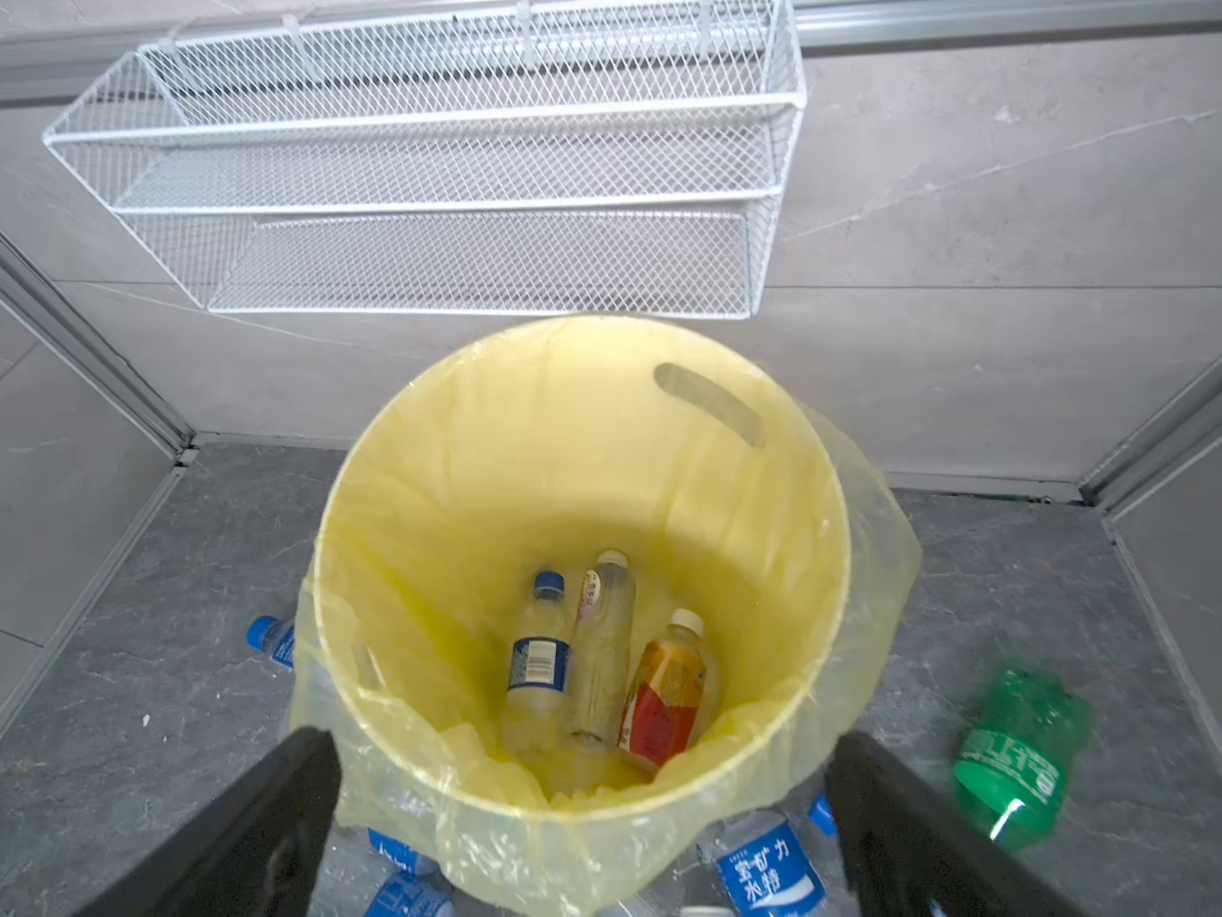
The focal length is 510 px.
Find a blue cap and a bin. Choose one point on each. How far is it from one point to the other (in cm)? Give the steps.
Blue cap: at (265, 622), depth ~ 51.8 cm
Bin: at (591, 434), depth ~ 40.7 cm
Difference in the image plane ~ 36.8 cm
Depth difference = 51.8 - 40.7 = 11.1 cm
Distance = sqrt(difference in the image plane**2 + depth difference**2) = sqrt(36.8**2 + 11.1**2) = 38.4 cm
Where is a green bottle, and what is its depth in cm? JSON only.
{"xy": [1034, 724], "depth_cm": 39.2}
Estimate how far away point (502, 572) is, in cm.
47.3
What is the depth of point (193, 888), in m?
0.061
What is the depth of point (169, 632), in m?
0.568
